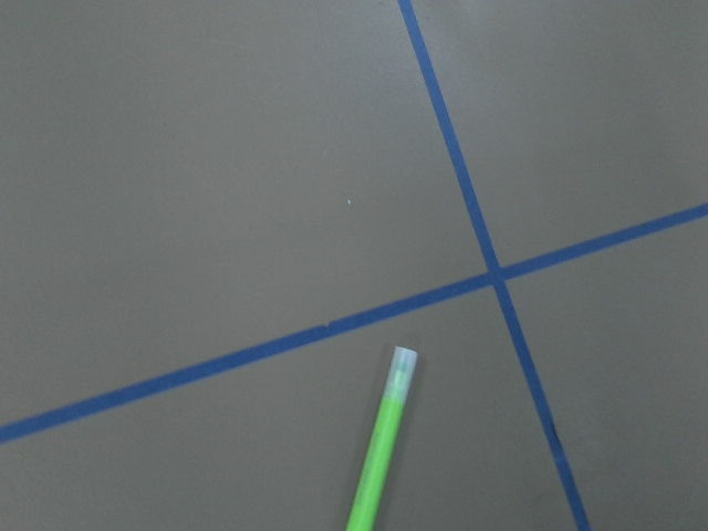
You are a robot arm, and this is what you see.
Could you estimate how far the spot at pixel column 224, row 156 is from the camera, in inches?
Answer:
around 14.1 in
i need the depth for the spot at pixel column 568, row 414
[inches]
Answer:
around 14.1 in
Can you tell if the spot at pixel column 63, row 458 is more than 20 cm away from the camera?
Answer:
yes
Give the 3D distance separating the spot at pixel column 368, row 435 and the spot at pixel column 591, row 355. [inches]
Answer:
around 6.7 in
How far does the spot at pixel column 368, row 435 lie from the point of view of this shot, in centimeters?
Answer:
around 33.8 cm
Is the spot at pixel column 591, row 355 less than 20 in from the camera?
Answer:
yes
